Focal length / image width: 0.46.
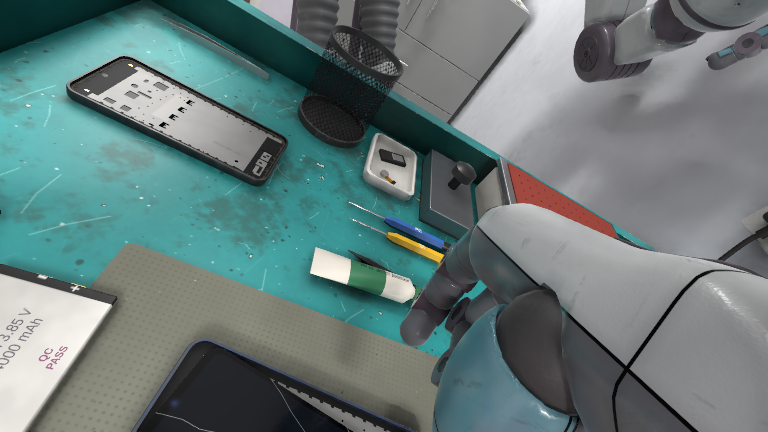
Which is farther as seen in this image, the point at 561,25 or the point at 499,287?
the point at 561,25

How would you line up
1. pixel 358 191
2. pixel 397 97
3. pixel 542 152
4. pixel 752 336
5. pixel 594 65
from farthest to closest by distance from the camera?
pixel 542 152 > pixel 594 65 > pixel 397 97 > pixel 358 191 > pixel 752 336

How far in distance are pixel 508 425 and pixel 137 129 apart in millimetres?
321

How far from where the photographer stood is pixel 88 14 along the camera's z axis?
339 millimetres

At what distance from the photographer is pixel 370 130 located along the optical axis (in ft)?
1.544

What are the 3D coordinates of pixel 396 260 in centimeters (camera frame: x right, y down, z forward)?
(1.2, 4.2, 34.4)

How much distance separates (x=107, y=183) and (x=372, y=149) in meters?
0.248

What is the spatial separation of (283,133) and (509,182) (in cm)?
25.7

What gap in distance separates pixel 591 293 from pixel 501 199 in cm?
35.7

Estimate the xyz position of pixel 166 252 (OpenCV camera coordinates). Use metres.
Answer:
(-0.142, 0.024, 0.241)

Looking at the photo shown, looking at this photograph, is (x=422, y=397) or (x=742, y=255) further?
(x=742, y=255)

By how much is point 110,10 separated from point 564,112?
987mm

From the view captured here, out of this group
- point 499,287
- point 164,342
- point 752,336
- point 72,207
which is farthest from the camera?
point 72,207

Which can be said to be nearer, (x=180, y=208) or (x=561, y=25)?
(x=180, y=208)

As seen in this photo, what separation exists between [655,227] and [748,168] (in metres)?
0.140

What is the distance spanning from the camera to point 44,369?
0.562ft

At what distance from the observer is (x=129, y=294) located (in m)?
0.213

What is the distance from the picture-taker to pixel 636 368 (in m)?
0.065

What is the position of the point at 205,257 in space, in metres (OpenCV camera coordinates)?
(-0.122, 0.028, 0.252)

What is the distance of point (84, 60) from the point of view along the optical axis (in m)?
0.308

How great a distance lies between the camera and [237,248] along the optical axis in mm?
269

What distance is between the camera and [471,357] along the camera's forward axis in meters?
0.096

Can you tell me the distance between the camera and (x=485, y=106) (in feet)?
4.996
